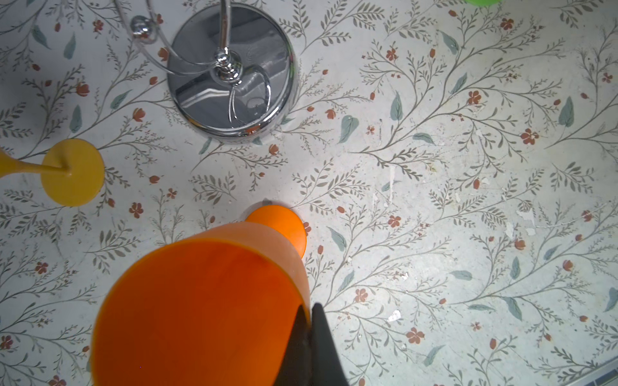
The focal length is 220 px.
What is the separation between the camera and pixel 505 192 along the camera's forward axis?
0.248m

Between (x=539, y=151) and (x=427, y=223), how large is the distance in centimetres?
15.1

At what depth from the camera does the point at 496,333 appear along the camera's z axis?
0.802 feet

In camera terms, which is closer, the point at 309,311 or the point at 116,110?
the point at 309,311

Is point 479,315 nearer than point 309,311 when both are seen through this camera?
No

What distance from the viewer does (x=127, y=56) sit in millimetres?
260

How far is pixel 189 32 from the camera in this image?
239 millimetres

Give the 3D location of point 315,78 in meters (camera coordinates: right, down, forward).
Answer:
(0.007, -0.127, 0.256)

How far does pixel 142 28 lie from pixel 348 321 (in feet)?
0.976

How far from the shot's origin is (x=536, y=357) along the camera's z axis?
0.243 metres

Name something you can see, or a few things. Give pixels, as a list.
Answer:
- orange wine glass (200, 314)

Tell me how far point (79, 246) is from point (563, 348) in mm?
566

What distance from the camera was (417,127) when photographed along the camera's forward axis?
0.827ft

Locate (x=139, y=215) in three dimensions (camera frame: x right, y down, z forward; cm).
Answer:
(-19.9, 2.4, 25.4)

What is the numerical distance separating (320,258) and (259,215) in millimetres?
83

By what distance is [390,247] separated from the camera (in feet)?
0.818

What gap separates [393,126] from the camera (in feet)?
0.829
